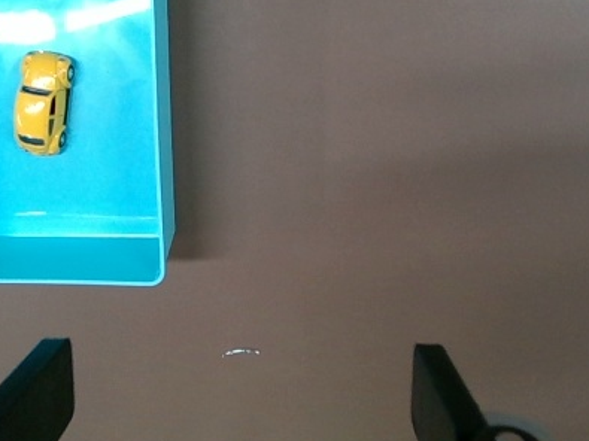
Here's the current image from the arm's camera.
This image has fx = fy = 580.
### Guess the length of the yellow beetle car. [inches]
4.0 in

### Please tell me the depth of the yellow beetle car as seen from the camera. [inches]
22.3 in

